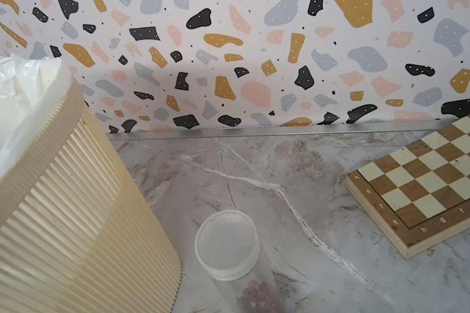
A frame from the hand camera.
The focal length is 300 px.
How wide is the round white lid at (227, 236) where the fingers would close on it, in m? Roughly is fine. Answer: 0.05 m
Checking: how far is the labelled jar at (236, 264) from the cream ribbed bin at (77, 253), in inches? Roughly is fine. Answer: 5 in
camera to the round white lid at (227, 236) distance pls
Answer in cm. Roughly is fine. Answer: 26 cm
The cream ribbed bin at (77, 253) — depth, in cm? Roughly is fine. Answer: 25 cm
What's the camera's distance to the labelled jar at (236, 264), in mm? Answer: 238 mm
